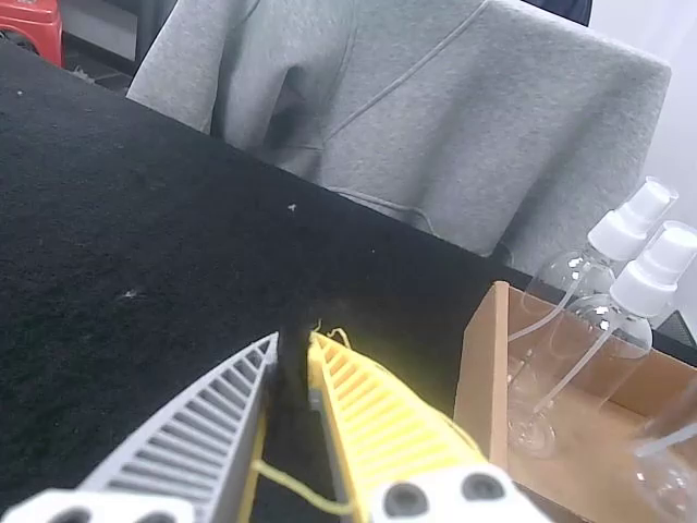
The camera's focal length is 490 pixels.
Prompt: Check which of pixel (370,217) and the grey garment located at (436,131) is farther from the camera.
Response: grey garment located at (436,131)

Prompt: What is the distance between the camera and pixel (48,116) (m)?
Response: 0.392

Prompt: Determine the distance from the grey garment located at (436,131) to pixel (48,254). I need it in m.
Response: 0.375

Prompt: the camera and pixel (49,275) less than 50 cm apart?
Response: Yes.

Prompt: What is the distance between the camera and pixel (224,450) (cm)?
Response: 9.1

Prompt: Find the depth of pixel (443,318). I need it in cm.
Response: 35.4

